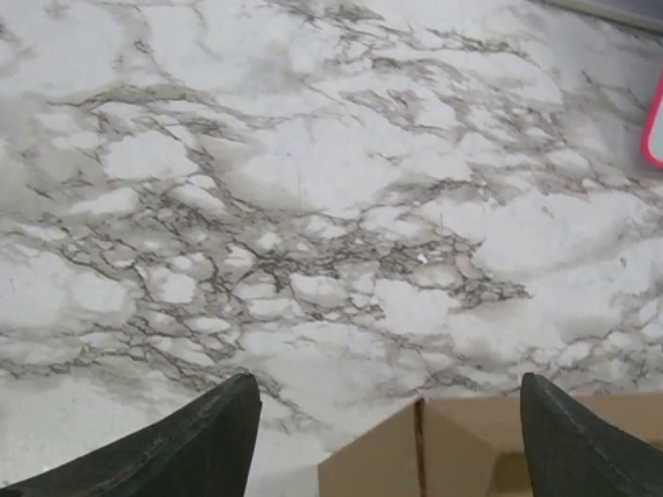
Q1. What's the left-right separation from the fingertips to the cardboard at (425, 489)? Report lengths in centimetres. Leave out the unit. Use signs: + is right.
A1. 1.0

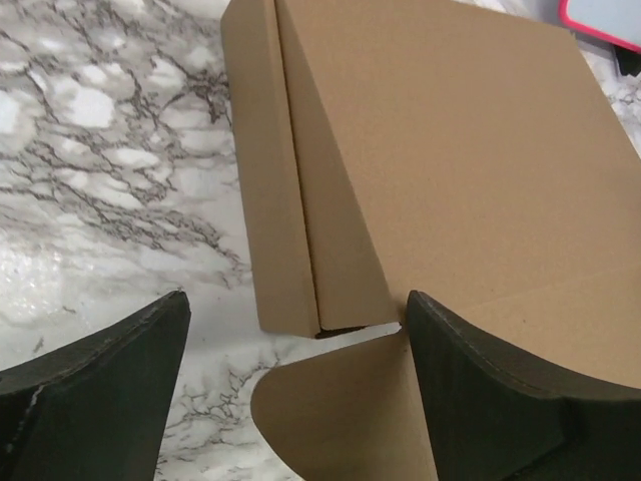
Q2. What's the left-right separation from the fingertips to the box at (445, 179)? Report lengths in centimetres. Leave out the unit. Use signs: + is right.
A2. 6.5

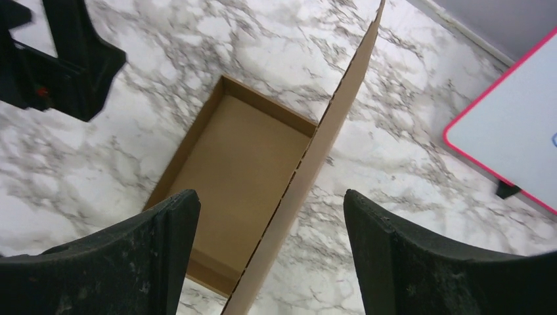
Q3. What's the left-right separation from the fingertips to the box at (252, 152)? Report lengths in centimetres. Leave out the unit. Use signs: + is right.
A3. -3.8

